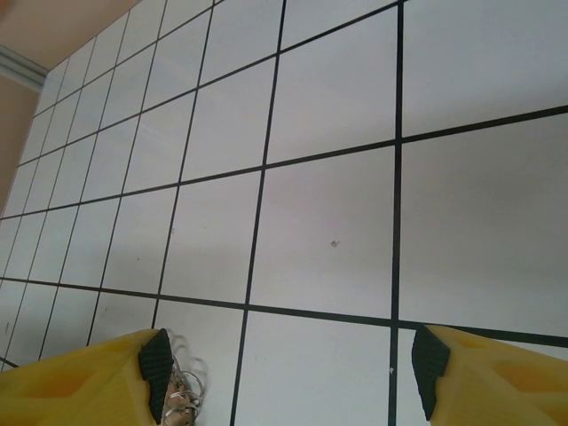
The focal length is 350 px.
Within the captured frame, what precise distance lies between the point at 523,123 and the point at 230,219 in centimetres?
19.0

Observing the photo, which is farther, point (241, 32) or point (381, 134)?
point (241, 32)

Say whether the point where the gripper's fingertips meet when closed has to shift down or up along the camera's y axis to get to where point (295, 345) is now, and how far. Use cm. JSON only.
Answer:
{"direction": "down", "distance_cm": 4.1}

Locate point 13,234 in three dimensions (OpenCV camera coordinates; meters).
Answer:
(-0.431, 0.029, 0.554)

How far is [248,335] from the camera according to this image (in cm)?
22.6

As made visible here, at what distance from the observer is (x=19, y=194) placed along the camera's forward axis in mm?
590

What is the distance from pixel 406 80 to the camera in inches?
8.17

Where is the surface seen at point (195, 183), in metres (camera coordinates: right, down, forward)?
(-0.076, -0.029, 0.303)

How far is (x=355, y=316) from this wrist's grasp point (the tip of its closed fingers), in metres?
0.103

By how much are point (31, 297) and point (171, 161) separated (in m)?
0.291

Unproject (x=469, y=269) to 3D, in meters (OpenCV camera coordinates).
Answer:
(0.086, 0.024, 0.161)

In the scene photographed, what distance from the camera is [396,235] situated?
18.7cm

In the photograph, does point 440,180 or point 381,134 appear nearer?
point 440,180

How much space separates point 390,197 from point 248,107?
5.90 inches

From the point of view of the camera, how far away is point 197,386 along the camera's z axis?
24.1cm

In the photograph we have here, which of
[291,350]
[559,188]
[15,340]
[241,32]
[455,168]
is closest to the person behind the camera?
[559,188]

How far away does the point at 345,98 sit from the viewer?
0.231 m

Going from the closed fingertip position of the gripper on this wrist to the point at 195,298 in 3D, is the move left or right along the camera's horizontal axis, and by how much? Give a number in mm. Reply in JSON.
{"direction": "left", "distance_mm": 69}

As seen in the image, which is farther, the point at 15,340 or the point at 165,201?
the point at 15,340

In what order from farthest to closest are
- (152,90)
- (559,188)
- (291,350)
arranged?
(152,90)
(291,350)
(559,188)

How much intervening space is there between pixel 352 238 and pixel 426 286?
4.8 cm

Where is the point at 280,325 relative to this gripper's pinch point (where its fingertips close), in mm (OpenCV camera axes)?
(-4, 32, 121)

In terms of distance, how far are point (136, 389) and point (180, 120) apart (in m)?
0.310

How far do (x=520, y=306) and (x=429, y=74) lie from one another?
0.132 m

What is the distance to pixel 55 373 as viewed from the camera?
0.070m

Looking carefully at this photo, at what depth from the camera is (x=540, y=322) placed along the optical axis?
0.141 meters

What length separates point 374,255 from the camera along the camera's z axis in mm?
190
